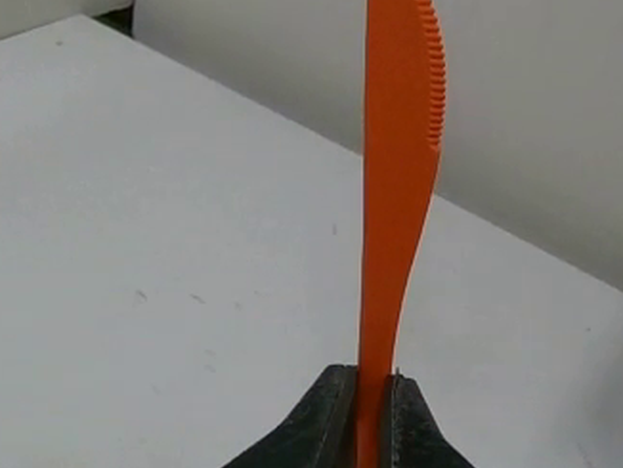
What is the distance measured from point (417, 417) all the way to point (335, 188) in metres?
0.573

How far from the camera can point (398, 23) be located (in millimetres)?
128

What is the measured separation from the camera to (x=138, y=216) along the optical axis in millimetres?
589

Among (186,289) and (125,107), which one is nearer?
(186,289)

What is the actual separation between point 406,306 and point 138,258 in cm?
20.1

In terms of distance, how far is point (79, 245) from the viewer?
1.803ft

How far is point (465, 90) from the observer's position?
0.719 metres

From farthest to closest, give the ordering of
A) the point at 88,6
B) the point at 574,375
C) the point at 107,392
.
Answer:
the point at 88,6 → the point at 574,375 → the point at 107,392

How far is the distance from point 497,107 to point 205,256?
1.051ft

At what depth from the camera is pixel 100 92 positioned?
712mm

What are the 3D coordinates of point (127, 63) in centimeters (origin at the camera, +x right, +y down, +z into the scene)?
(-17.4, -16.1, 76.3)

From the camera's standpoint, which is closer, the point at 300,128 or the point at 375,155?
the point at 375,155

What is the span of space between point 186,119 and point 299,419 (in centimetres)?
62.0

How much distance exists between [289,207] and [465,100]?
0.211 metres

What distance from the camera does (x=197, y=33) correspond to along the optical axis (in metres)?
0.844

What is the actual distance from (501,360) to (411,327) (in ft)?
0.241

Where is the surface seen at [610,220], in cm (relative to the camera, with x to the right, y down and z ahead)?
(28.9, -1.4, 70.2)

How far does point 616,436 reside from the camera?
51.9 cm

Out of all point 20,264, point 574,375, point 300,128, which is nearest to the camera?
point 20,264

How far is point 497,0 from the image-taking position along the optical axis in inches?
26.28

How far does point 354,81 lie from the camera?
30.51 inches

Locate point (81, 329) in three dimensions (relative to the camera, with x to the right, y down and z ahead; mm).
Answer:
(-144, 61, 489)

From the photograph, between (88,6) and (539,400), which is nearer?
(539,400)
